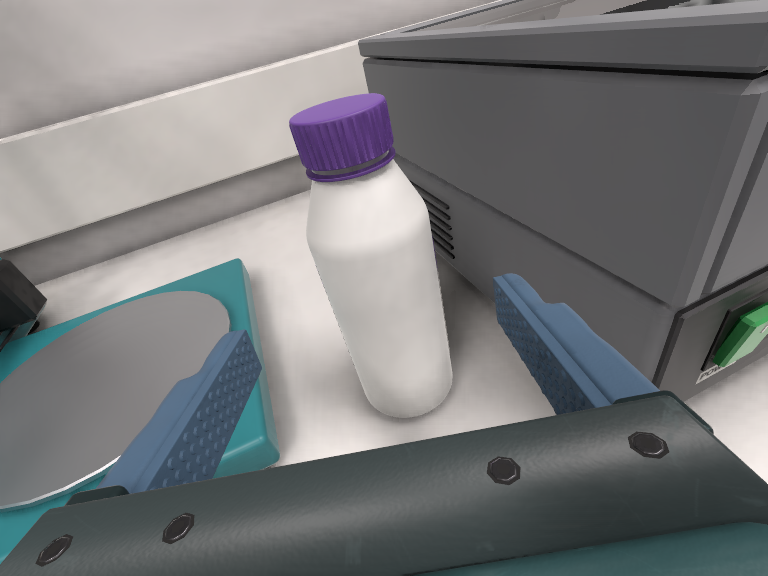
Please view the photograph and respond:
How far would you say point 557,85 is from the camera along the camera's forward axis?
0.532 feet

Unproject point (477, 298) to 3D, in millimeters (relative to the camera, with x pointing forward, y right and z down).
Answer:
(335, 84, 9)

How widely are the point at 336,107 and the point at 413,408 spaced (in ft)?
0.596

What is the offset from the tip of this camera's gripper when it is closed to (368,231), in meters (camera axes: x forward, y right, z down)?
(0.017, -0.002, -0.040)

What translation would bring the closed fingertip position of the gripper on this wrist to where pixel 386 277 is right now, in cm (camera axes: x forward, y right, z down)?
(2.9, 0.6, -2.0)

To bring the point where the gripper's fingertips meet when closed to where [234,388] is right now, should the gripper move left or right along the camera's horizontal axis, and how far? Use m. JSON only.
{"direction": "left", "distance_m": 0.048}

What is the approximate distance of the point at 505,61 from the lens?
0.187 metres

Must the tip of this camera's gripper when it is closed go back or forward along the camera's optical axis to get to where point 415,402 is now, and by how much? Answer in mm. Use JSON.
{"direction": "forward", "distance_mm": 88}

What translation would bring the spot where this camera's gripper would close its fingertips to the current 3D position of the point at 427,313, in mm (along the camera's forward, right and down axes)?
(55, 29, -1)

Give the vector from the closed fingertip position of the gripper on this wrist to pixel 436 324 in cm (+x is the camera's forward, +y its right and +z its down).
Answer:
(6.7, 3.6, 0.7)

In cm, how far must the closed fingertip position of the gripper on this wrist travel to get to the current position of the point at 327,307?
22.4

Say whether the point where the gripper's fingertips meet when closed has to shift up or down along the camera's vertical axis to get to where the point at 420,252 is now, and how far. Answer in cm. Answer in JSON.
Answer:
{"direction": "up", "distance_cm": 3.2}

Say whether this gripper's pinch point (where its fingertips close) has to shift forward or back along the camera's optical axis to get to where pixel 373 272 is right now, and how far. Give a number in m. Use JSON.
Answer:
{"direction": "forward", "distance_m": 0.026}

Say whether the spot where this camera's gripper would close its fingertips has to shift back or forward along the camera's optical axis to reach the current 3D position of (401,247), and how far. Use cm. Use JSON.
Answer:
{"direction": "forward", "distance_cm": 2.4}

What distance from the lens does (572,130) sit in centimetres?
16.4

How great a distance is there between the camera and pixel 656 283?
154 mm

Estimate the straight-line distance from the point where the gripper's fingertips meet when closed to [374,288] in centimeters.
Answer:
3.5

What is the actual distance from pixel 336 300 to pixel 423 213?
0.065 meters

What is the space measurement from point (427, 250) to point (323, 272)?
0.179 feet

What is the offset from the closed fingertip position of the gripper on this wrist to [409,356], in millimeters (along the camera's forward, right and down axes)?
(63, 19, 25)
